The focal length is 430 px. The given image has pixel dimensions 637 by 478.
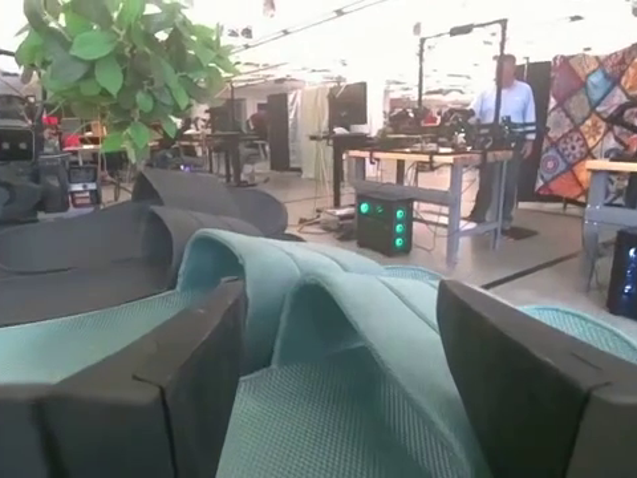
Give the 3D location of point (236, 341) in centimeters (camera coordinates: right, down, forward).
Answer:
(-1.9, 2.4, 9.9)

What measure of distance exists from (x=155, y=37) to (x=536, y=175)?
5.302 metres

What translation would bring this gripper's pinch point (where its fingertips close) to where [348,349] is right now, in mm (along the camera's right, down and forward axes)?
(5, 21, 47)

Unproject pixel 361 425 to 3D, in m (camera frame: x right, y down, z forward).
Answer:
(0.012, 0.054, 0.126)

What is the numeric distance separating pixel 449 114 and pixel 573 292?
1683mm

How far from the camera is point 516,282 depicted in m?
3.037

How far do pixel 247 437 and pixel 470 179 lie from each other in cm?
375.1

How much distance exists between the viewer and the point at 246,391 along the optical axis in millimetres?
148

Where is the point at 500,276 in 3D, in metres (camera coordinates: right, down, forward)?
(1.302, 0.271, 3.155)

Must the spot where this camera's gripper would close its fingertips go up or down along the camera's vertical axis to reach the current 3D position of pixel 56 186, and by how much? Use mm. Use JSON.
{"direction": "up", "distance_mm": 79}

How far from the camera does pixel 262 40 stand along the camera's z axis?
486.9 cm

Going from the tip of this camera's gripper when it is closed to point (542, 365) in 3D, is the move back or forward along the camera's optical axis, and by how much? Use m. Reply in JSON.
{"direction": "back", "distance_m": 0.039}

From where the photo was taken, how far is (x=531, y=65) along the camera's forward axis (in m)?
4.948

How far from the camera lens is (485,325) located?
0.087m

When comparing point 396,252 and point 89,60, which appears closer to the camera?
point 89,60

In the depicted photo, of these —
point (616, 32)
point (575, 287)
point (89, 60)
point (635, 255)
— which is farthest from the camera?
point (616, 32)

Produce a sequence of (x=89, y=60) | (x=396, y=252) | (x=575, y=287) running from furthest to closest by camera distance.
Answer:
(x=396, y=252)
(x=575, y=287)
(x=89, y=60)

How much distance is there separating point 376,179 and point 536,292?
1583mm

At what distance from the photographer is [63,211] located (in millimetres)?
513

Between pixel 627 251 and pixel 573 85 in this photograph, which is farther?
pixel 573 85

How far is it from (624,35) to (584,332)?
523.5 centimetres

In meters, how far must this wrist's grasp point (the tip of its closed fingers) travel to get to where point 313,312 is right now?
0.049

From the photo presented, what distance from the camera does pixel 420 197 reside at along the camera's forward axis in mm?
3577

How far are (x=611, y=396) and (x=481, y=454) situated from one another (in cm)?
4.1

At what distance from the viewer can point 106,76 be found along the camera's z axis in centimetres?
43.2

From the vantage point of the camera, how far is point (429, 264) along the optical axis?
11.140ft

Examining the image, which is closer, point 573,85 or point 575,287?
point 575,287
